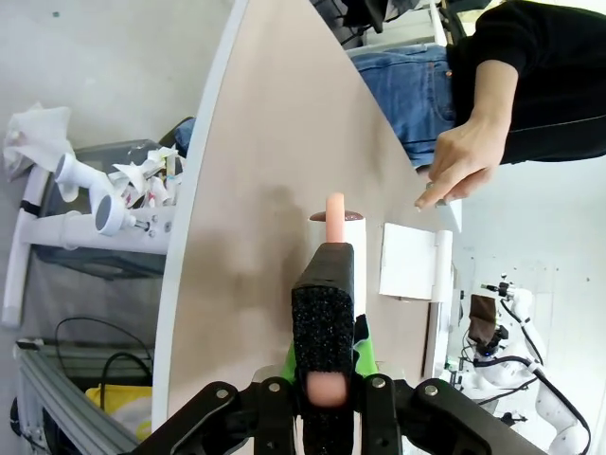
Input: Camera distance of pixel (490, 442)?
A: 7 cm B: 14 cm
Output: A
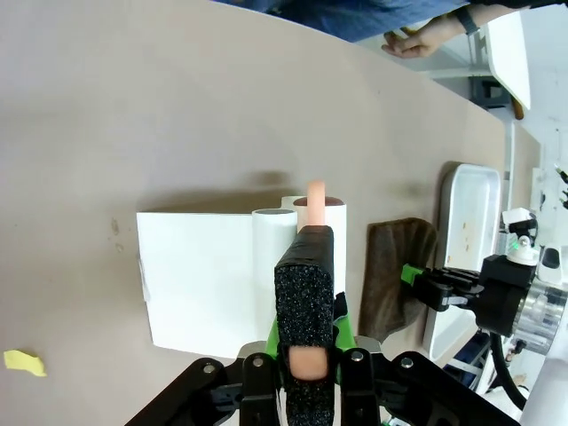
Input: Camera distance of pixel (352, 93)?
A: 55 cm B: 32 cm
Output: B
